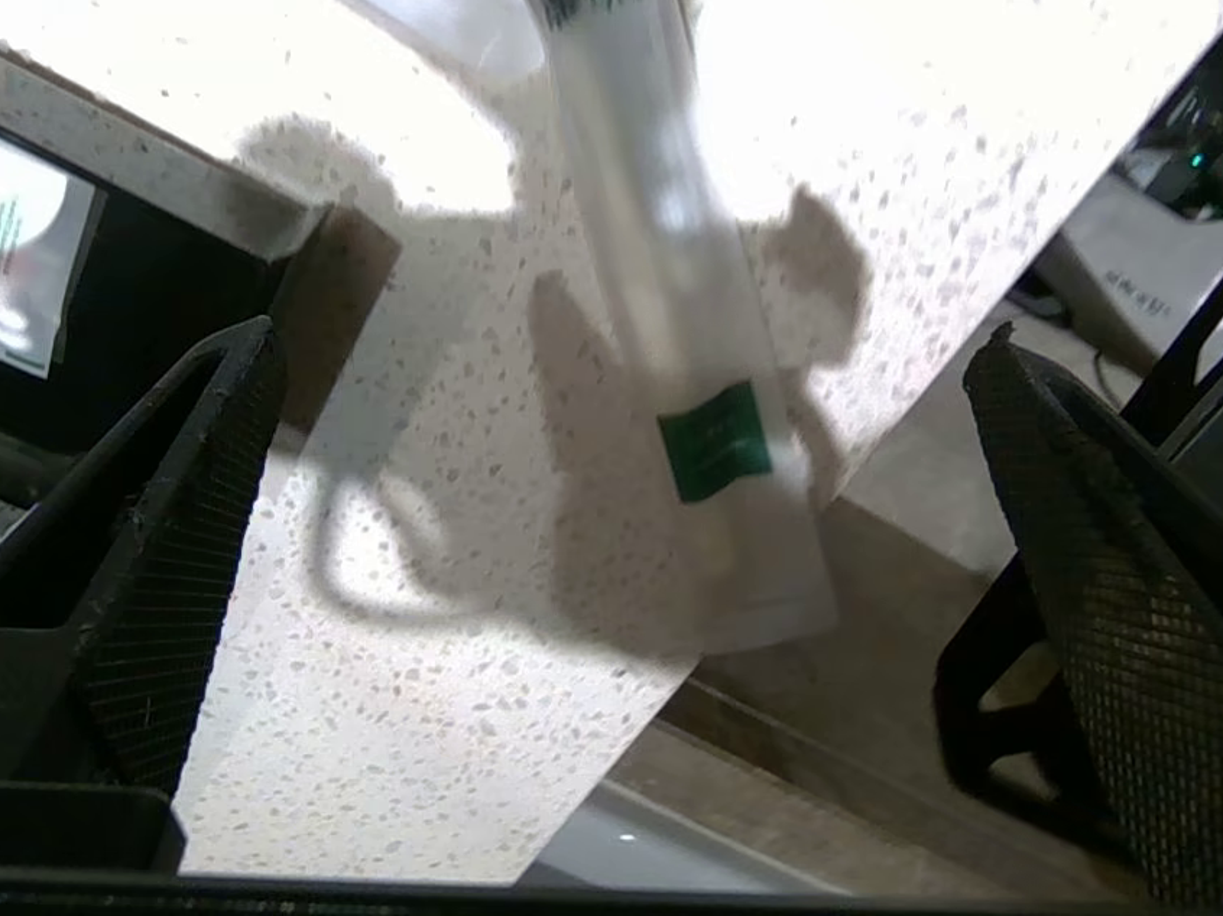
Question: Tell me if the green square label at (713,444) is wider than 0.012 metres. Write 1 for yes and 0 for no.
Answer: 1

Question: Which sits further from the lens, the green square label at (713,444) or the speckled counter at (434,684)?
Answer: the speckled counter

